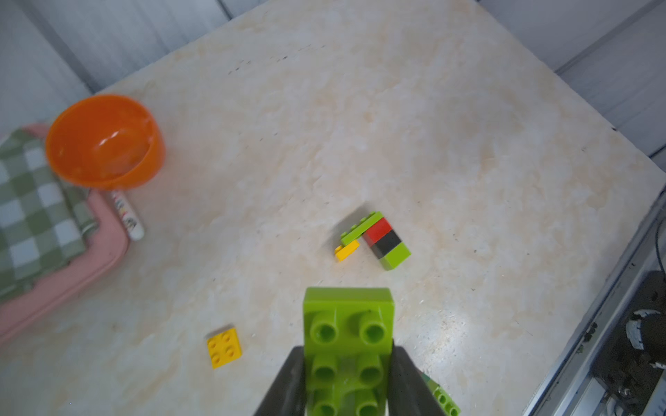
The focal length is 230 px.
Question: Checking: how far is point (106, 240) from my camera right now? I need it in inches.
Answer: 11.0in.

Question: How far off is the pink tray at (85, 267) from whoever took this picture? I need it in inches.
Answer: 10.5in.

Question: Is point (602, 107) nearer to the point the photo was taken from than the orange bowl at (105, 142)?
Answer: Nope.

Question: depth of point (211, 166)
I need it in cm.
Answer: 32.4cm.

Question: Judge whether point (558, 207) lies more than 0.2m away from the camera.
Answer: Yep.

